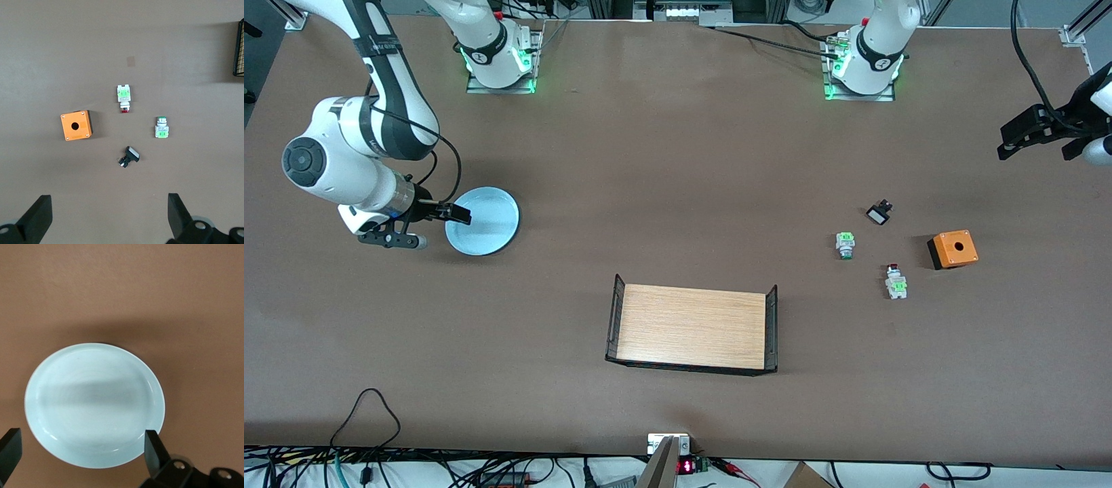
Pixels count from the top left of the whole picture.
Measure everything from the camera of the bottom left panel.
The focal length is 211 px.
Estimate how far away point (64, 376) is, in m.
0.282
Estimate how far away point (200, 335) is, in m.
0.257
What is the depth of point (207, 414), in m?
0.285
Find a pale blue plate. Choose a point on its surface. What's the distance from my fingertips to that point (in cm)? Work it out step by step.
Where the fingertips would meet: pixel (85, 435), depth ~ 16.4 cm
Pale blue plate: pixel (95, 403), depth ~ 29.0 cm
Forward = object depth - fingertip depth = 29.0 - 16.4 = 12.6 cm
Right of the fingertips ~ 0.5 cm
Down from the fingertips ~ 0.2 cm
Distance = sqrt(forward**2 + right**2 + down**2) = sqrt(12.6**2 + 0.5**2 + 0.2**2) = 12.6 cm
